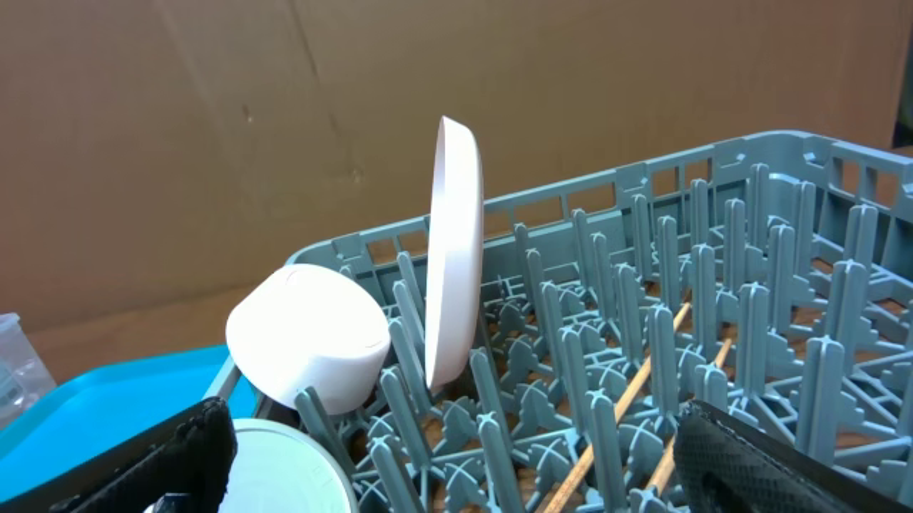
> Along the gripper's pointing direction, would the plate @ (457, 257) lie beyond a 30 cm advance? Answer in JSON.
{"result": false}
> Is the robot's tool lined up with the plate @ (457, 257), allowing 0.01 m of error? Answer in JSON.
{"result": false}
